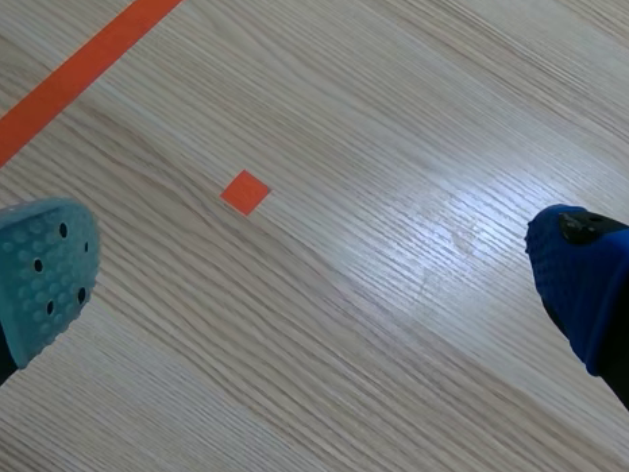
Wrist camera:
Can you tell how far the surface at (398, 275) is from the camera? In cm, please. 28.7 centimetres
What's the front-to-back distance from the surface at (34, 278) to the surface at (31, 198), relative to the camera? In cm, please. 18.7 centimetres
Need depth of the surface at (416, 314) from the camera. In cm, please. 28.2 centimetres
Judge whether the surface at (479, 398) lies more than 11 centimetres away from the camera. Answer yes or no. yes
